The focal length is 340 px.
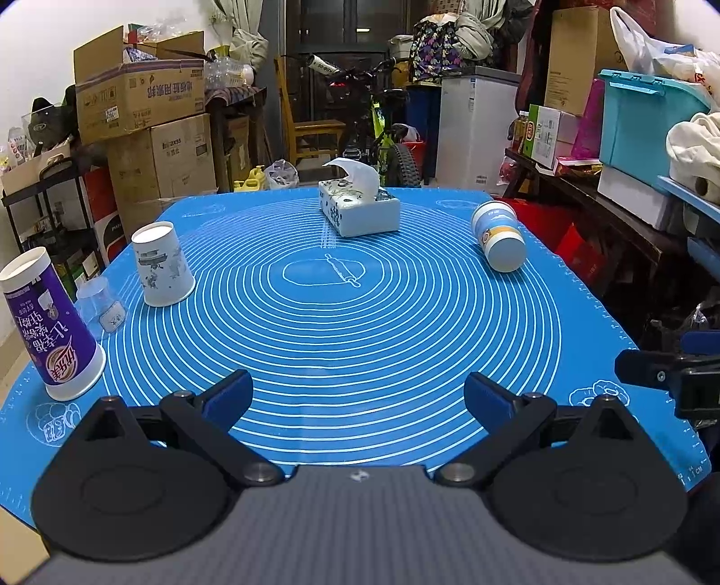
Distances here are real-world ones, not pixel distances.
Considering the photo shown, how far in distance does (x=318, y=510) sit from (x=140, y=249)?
0.336 metres

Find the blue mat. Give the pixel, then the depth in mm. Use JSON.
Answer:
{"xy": [360, 324], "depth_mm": 309}

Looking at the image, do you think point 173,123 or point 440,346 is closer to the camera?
point 440,346

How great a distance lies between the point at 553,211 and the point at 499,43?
4.654 feet

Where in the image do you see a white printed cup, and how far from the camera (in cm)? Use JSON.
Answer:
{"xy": [162, 266], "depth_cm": 30.5}

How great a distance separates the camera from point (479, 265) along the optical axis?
405mm

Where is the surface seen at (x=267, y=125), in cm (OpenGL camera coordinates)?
(-60.4, 107.4, -190.4)

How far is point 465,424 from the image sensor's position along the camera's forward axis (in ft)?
0.710

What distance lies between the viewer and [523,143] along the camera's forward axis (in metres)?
1.093

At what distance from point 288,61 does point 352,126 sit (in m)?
1.035

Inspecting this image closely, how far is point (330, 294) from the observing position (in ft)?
1.137

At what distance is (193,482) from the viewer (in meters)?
0.051

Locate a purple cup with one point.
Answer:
(50, 329)

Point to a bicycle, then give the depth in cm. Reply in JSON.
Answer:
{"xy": [383, 135], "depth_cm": 118.7}

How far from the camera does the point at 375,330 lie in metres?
0.303

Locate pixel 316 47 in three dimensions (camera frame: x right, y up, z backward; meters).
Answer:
(-0.414, 2.252, -2.456)

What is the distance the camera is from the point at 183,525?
0.040 m

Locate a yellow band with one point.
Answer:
(494, 232)

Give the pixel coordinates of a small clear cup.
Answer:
(100,311)

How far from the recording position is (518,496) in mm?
48

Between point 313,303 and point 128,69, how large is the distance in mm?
946

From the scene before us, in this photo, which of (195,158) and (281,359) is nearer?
(281,359)

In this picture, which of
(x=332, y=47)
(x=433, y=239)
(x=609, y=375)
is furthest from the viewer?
(x=332, y=47)
